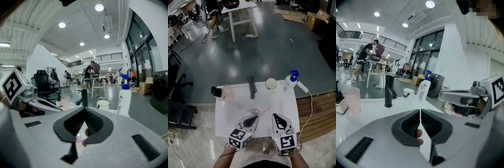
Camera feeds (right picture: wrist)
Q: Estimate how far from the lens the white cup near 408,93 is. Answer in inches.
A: 11.3 inches.
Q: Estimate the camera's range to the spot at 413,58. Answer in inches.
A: 177.6 inches.
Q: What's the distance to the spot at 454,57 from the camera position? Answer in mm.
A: 1800 millimeters.
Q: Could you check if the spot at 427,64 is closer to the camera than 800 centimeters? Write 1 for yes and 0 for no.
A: 1
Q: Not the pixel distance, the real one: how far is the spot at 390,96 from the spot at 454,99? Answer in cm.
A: 20.8 centimeters.
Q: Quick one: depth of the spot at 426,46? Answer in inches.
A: 136.9 inches.
